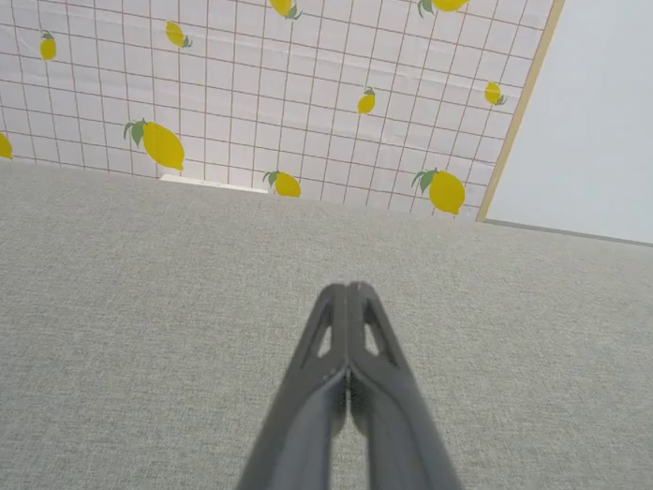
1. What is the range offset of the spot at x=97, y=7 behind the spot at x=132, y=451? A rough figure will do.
62 centimetres.
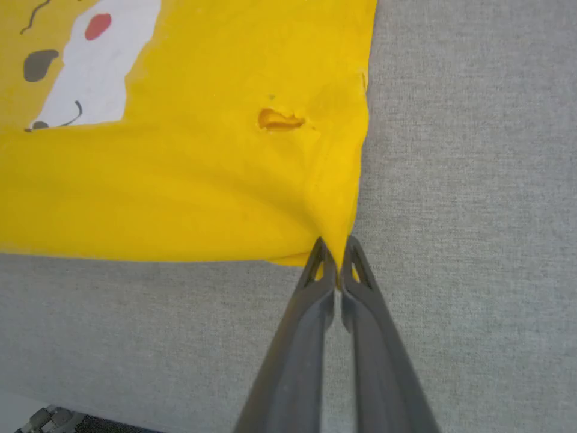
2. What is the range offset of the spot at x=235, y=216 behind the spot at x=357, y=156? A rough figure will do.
3 centimetres.
